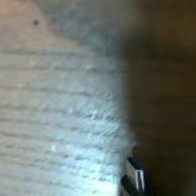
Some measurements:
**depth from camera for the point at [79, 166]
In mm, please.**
It's roughly 95mm from the lens.

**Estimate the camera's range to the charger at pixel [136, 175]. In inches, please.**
It's about 3.5in away.

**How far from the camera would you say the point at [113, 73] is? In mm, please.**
81mm from the camera.

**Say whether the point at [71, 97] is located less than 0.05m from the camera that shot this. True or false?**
False.

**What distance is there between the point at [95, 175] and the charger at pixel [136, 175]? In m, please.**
Estimated: 0.013m.

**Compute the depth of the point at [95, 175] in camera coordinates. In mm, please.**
95mm or so.

